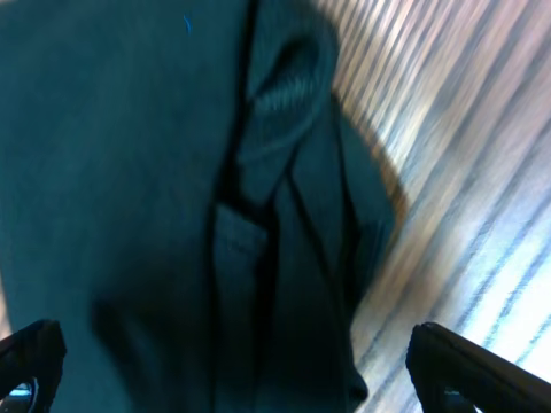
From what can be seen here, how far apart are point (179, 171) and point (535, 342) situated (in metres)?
0.118

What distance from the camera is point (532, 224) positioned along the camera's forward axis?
4.27 inches

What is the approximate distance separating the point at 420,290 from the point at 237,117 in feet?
0.255

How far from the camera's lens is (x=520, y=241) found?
0.359 ft

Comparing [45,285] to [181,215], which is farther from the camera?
[45,285]

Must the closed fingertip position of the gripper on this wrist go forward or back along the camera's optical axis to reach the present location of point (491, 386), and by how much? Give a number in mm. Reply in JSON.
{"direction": "back", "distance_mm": 24}

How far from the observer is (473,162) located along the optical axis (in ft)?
0.358

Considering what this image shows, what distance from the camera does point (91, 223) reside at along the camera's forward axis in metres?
0.140

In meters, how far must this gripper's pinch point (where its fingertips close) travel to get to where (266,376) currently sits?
0.044

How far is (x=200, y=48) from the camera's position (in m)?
0.117

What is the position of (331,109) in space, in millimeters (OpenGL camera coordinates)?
(16, 29, -113)

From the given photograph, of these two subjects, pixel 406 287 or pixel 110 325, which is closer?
pixel 406 287

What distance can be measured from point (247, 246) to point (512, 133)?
81 mm

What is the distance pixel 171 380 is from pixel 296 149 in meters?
0.101

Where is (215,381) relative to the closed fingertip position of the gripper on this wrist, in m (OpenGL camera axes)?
(-0.012, -0.031, -0.042)

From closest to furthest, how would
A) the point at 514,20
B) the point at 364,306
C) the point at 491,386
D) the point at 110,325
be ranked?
the point at 491,386
the point at 514,20
the point at 364,306
the point at 110,325

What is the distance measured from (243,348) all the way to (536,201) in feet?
0.324

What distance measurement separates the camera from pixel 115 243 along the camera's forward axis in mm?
139

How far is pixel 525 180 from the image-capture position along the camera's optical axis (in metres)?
0.107

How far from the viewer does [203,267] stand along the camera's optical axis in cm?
13.0

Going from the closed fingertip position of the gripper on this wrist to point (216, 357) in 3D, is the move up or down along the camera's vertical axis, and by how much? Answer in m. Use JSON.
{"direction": "down", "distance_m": 0.021}

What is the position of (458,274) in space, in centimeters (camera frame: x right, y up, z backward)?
(5.3, -2.0, -11.5)

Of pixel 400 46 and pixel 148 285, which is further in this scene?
pixel 148 285

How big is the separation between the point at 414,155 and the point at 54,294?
151mm

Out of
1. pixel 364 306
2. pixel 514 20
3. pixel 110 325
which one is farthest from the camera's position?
pixel 110 325

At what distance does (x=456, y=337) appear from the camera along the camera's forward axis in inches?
3.31

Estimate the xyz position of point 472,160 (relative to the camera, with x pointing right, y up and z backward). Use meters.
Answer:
(0.054, 0.013, -0.109)
